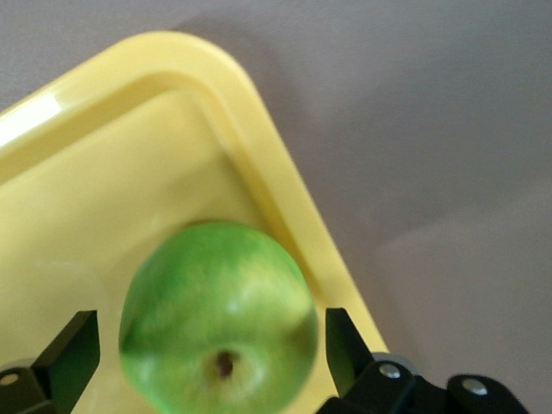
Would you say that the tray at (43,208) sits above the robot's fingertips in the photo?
Yes

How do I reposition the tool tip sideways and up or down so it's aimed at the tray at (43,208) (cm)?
Left 8.2 centimeters, up 4.1 centimeters

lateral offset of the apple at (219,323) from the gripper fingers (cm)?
Right 0.4 centimeters

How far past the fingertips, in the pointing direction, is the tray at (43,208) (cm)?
~2.6 centimeters

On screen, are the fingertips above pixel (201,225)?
No

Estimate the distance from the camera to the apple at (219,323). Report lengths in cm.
~13.2 centimeters

